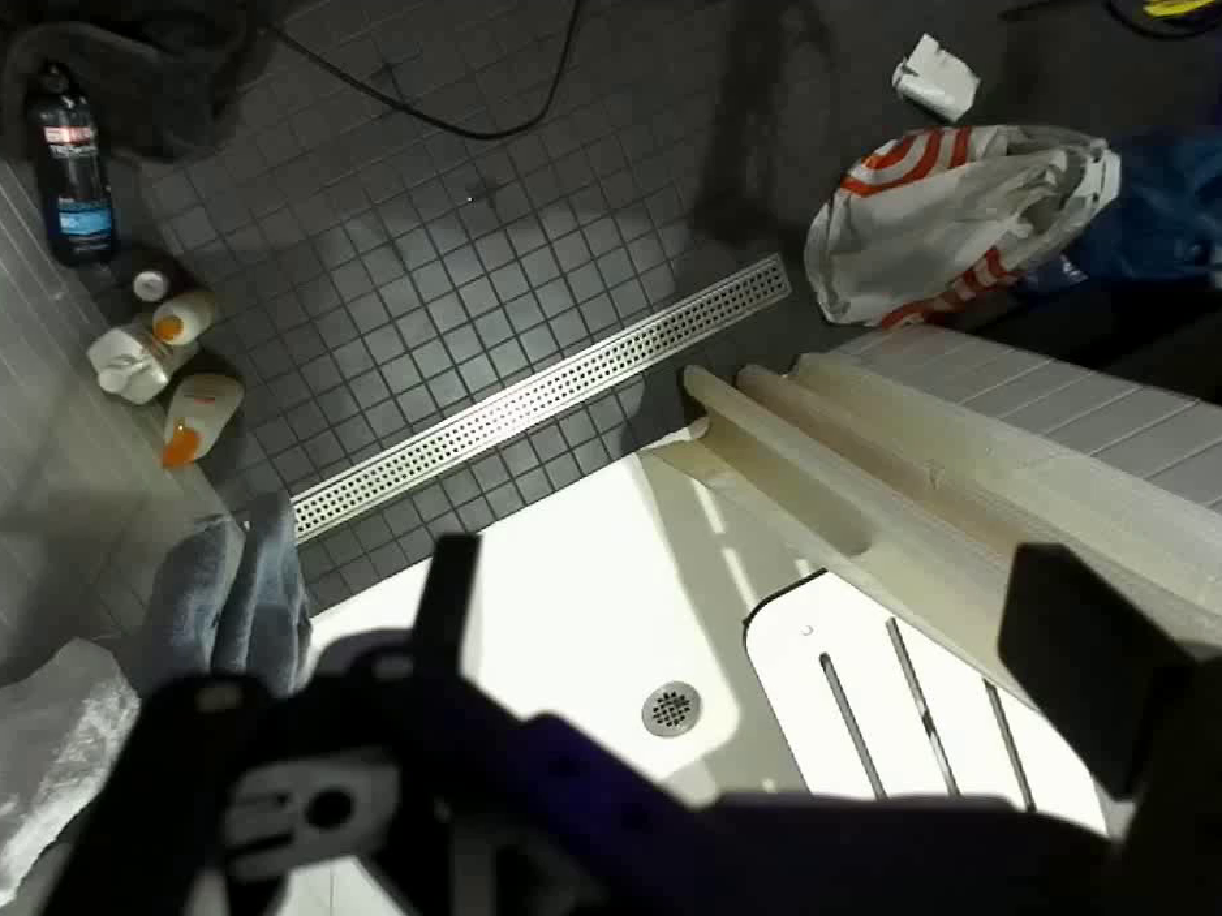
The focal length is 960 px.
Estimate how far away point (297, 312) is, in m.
1.316
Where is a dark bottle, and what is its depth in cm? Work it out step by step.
Pixel: (74, 190)
Endpoints: (52, 64), (86, 262)
Size in the image = sqrt((86 - 52)**2 + (262 - 64)**2) = 201 px
Real size ~ 23.5 cm
Depth = focal length * real size / size in the image = 960 * 23.5 / 201 = 112.2 cm
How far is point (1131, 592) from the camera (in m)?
0.773
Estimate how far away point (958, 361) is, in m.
1.261
